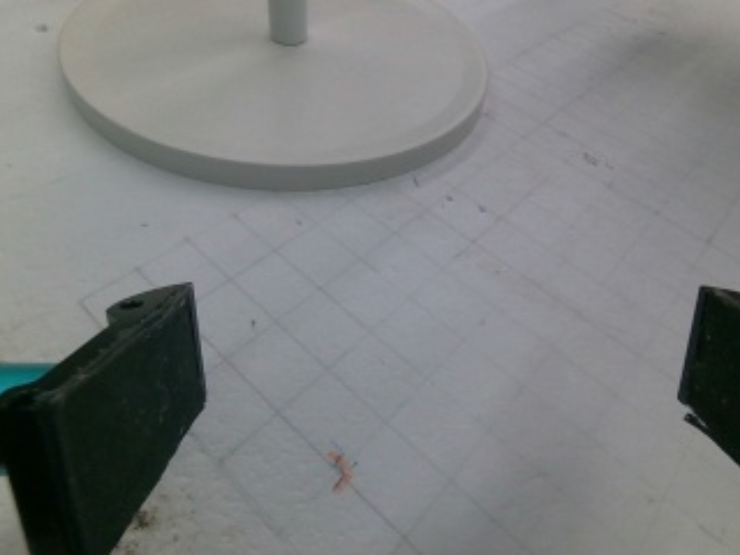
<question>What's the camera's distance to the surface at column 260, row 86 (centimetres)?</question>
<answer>roughly 22.9 cm</answer>
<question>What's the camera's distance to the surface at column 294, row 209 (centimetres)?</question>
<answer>roughly 19.4 cm</answer>
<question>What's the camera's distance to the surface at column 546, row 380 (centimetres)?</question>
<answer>roughly 15.6 cm</answer>
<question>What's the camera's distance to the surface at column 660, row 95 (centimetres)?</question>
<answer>roughly 28.8 cm</answer>
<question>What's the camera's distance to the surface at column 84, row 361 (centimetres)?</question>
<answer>roughly 6.6 cm</answer>
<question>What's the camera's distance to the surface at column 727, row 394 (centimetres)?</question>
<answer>roughly 8.3 cm</answer>
